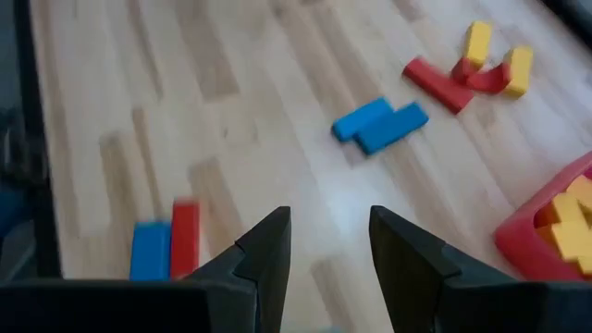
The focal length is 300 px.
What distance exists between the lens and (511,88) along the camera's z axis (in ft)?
1.262

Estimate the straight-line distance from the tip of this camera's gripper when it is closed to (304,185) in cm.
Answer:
23.0

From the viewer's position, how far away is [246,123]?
36.5 cm

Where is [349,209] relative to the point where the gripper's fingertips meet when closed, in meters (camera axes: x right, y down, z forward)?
(0.042, 0.027, 0.222)

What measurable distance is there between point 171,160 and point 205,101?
3.38 inches

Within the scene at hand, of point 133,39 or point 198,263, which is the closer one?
point 198,263

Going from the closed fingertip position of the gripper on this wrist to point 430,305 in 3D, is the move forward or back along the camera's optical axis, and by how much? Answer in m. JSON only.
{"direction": "back", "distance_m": 0.045}

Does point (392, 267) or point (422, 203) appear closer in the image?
point (392, 267)

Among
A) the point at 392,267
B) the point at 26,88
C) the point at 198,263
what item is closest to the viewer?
the point at 392,267

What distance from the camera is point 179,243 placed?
0.294 m

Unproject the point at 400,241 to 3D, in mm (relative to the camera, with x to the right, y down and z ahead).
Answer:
(26, 19, 77)

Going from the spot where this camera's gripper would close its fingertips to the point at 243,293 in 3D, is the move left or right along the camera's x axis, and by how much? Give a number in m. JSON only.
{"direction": "left", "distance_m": 0.021}

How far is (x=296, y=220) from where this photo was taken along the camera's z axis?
0.324 meters

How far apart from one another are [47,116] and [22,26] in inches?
6.12

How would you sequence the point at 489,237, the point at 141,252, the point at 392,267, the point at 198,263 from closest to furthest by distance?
the point at 392,267 → the point at 141,252 → the point at 198,263 → the point at 489,237

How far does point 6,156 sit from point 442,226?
0.442m

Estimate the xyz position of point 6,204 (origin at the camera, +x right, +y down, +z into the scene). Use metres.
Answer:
(-0.304, 0.038, 0.308)

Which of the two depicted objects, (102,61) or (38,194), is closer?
(38,194)

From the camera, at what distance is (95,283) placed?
1.43 inches

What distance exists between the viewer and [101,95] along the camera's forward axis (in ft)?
1.214

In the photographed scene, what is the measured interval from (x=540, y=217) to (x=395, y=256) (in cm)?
32.2

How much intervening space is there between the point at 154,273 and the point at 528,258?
1.155 feet

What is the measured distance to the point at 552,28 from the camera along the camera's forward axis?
0.447m

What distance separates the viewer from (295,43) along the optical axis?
1.360 feet

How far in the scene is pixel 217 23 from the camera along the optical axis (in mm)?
422

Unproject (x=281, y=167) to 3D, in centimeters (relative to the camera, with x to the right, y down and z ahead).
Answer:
(-2.2, 0.0, 34.5)
